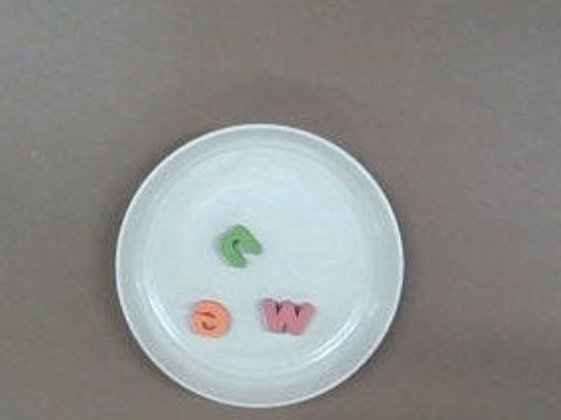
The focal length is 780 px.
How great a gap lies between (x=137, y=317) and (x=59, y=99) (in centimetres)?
16.0

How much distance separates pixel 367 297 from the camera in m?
0.553

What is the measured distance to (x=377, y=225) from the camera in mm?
544

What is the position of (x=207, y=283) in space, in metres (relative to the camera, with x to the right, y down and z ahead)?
(-0.052, 0.052, 0.552)

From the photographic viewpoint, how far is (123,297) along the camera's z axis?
53.0 cm

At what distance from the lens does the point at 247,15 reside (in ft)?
1.788

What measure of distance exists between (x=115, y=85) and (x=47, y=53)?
5.0 centimetres

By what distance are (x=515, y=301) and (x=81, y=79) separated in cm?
35.1

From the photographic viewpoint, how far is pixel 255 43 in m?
0.547

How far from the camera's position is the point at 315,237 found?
55.2 centimetres

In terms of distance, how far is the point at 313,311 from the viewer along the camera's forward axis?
55.7 cm

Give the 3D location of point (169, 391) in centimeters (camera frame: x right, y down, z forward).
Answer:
(-8.1, 13.3, 56.3)

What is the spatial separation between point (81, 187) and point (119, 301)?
3.35 inches

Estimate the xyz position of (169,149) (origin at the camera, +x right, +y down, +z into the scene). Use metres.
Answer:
(-0.078, -0.042, 0.550)

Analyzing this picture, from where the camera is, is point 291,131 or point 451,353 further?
point 451,353

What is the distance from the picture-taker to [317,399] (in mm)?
568

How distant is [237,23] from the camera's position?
0.545m

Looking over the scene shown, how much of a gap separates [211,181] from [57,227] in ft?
0.373

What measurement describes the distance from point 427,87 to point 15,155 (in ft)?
0.962
